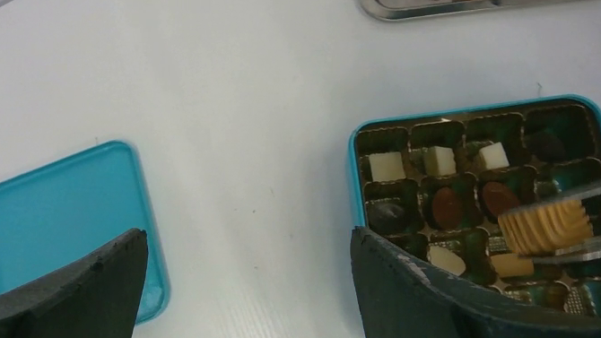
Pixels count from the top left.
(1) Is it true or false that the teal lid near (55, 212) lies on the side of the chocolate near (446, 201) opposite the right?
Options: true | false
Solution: true
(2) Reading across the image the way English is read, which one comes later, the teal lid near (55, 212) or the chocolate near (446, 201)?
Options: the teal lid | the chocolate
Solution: the chocolate
